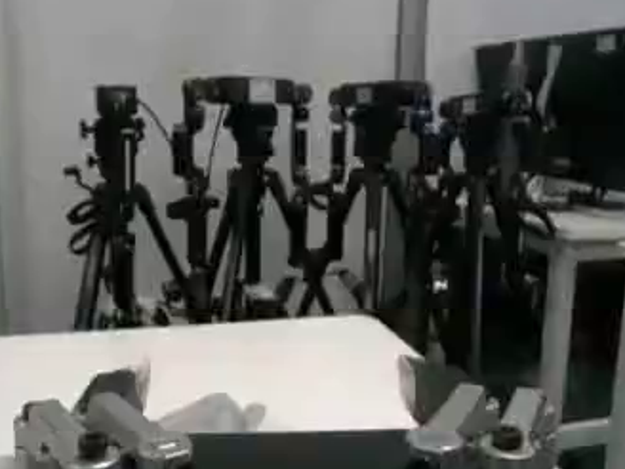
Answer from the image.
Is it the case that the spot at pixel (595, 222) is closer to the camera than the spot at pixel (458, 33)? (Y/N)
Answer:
Y
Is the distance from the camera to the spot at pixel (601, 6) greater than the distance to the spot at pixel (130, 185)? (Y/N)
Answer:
Y
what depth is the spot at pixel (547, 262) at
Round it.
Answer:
around 1.4 m
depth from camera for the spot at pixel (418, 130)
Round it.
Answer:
around 1.2 m
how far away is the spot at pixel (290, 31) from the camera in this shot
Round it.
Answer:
around 1.7 m
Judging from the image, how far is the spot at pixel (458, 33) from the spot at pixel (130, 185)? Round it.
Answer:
around 1.2 m
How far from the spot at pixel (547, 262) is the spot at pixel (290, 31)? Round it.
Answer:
around 0.9 m
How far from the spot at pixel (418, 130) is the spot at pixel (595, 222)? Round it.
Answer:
around 0.6 m
